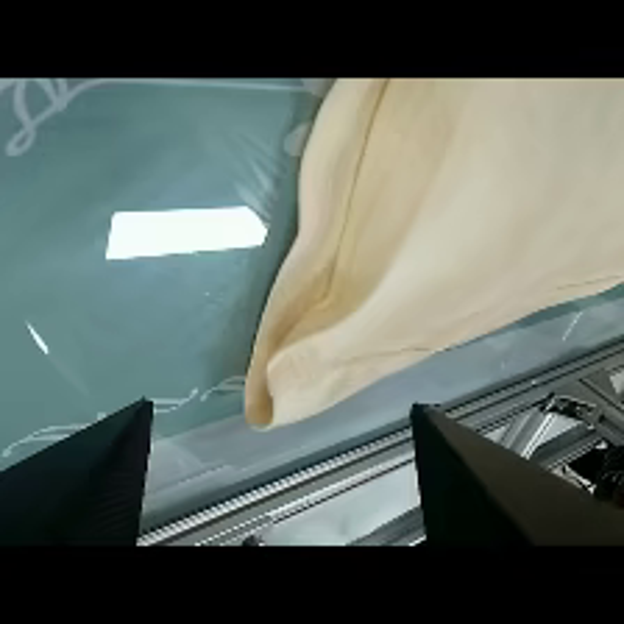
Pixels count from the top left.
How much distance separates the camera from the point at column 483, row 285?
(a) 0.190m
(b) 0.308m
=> (b) 0.308m
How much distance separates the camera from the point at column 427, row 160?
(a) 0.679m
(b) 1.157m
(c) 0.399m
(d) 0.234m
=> (d) 0.234m
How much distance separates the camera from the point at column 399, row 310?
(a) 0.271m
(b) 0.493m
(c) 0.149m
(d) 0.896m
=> (a) 0.271m
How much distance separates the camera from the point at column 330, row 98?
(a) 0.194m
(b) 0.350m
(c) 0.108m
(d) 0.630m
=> (a) 0.194m
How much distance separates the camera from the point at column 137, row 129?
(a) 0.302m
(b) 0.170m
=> (b) 0.170m
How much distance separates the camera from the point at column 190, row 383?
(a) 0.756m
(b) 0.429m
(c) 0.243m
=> (c) 0.243m
